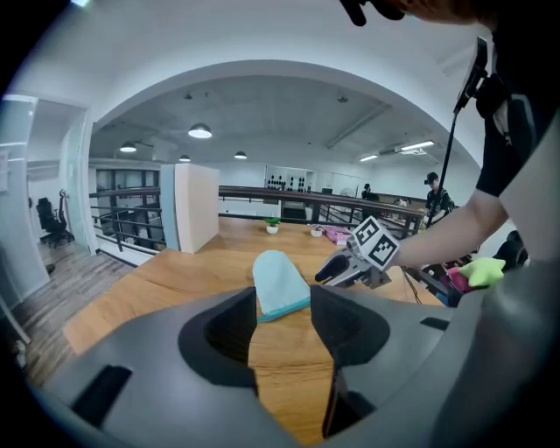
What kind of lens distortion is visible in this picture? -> Wide-angle fisheye distortion
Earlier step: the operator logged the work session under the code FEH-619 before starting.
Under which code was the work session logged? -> FEH-619
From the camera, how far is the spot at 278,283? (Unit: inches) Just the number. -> 12.1
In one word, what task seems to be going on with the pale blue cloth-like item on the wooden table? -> Folding
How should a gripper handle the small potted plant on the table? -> Grip it gently by the pot and keep it upright, without squeezing the leaves.
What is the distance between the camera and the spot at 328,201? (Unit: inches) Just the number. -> 40.0
